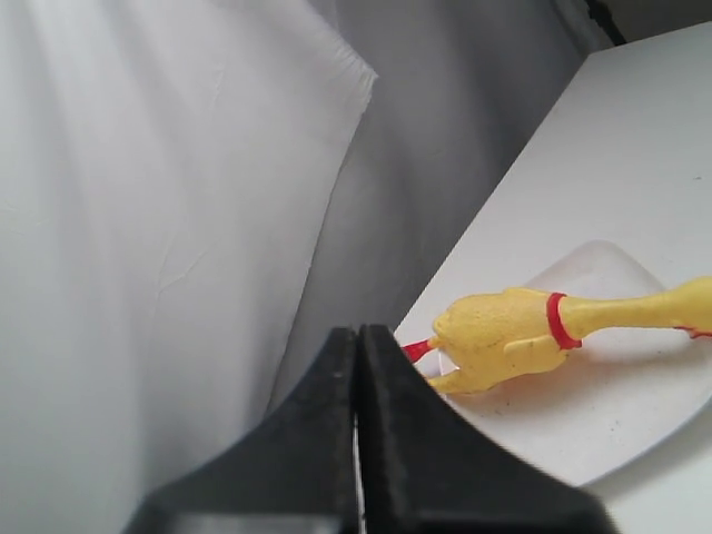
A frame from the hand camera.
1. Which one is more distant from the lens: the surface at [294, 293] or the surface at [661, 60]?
surface at [294, 293]
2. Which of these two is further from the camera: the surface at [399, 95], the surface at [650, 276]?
surface at [399, 95]
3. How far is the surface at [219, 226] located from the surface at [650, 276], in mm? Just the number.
563
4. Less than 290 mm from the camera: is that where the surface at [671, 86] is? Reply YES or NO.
NO
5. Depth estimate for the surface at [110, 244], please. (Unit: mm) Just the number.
747
